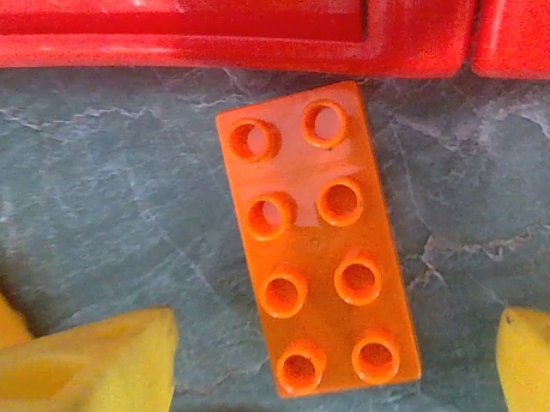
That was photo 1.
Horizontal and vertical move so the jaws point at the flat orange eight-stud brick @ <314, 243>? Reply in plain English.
To face the flat orange eight-stud brick @ <314, 243> head-on, the hand should translate 0.2 inches to the left and 0.5 inches up.
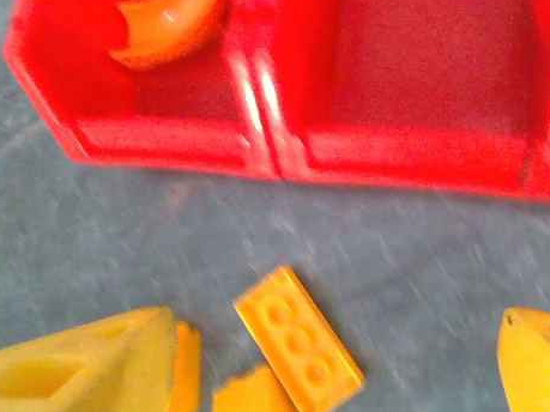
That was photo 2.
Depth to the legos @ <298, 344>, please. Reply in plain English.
The range from the camera to the legos @ <298, 344> is 8.6 inches.
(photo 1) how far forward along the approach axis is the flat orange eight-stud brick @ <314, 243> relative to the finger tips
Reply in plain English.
Measured along the approach axis, the fingertips are short of the flat orange eight-stud brick @ <314, 243> by 0.4 inches.
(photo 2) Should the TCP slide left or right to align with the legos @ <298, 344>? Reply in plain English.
Relative to the gripper, the legos @ <298, 344> is on the left.
